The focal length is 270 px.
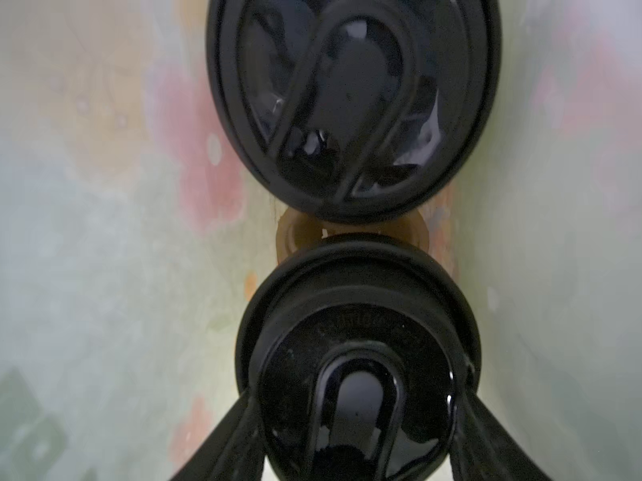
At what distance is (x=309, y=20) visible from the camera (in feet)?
0.22

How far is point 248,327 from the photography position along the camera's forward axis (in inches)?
3.76

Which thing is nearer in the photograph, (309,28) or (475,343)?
(309,28)

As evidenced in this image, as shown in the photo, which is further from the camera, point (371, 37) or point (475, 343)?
point (475, 343)

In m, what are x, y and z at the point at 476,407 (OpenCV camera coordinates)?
(0.041, 0.042, 0.067)

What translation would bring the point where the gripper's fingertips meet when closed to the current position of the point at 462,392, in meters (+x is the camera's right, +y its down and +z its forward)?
(0.029, -0.008, -0.021)

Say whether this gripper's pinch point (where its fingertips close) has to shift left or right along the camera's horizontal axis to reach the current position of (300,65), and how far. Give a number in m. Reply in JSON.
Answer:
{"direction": "left", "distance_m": 0.017}

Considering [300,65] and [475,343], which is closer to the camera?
[300,65]

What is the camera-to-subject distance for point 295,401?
0.08 meters

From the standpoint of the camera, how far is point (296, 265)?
0.283ft

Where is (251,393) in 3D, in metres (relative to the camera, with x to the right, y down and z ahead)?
(-0.019, 0.041, 0.081)

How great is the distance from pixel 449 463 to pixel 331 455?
34 millimetres

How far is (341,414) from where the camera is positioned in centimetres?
7.9

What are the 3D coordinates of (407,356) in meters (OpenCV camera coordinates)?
(0.026, 0.032, 0.078)

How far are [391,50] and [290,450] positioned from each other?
10.6 cm

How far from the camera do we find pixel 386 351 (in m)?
0.08

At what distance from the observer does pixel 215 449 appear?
0.218 ft

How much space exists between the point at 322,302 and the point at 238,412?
3.5 cm

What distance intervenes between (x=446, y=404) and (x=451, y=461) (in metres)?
0.01

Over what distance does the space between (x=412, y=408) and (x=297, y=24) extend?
0.10m

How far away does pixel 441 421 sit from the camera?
74mm

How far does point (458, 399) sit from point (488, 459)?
0.02 metres

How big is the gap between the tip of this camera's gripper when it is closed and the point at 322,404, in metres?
0.02

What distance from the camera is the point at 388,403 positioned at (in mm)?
79
